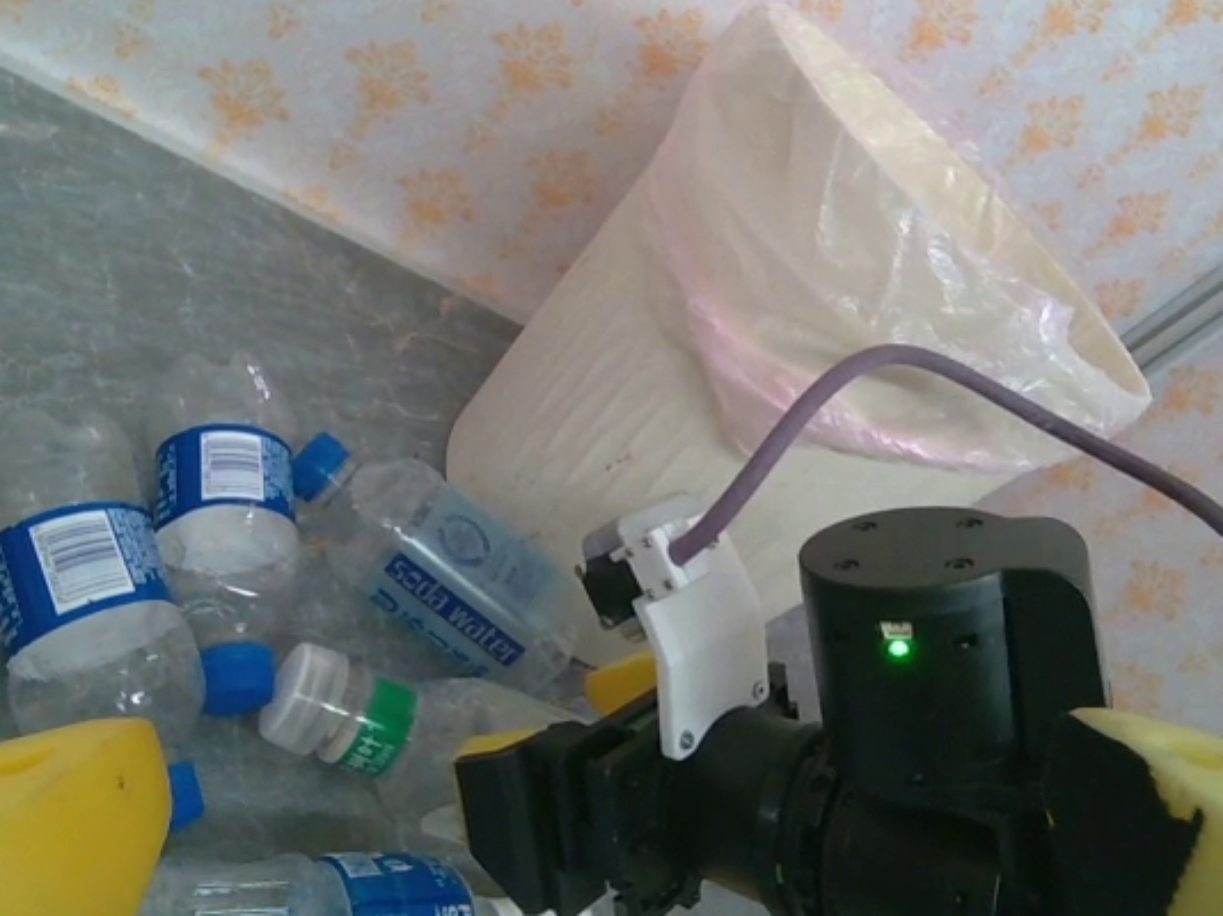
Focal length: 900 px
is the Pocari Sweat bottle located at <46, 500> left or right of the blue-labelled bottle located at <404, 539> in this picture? left
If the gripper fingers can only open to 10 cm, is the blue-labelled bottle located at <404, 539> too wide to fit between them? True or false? false
